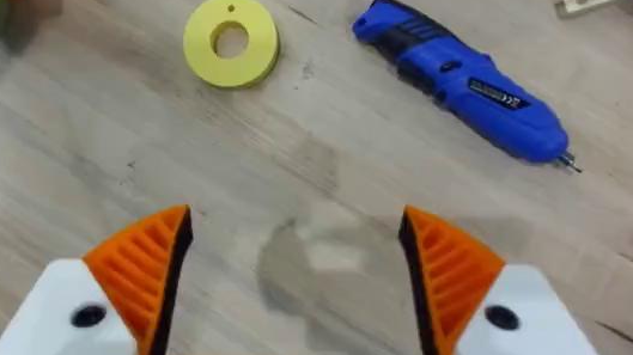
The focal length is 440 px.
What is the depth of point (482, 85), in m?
0.355
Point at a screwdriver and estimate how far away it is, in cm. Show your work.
Position in the image: (458, 77)
Opposite edges: (366, 10), (574, 161)
Span in pixels = √((574 - 366)² + (161 - 10)²) = 257 px
Physical span ≈ 22.3 cm
Depth = focal length × physical span / span in pixels = 440 × 22.3 / 257 = 38.2 cm
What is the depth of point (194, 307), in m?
0.416
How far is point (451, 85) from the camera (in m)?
0.362
